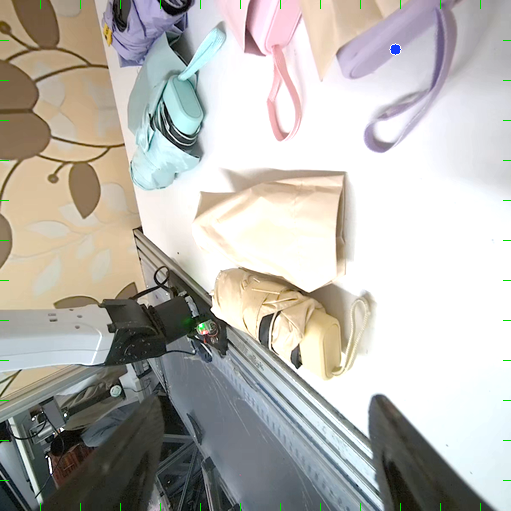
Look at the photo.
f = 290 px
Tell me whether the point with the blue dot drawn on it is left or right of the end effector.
right
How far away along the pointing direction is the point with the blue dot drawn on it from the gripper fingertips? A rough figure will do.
98 millimetres
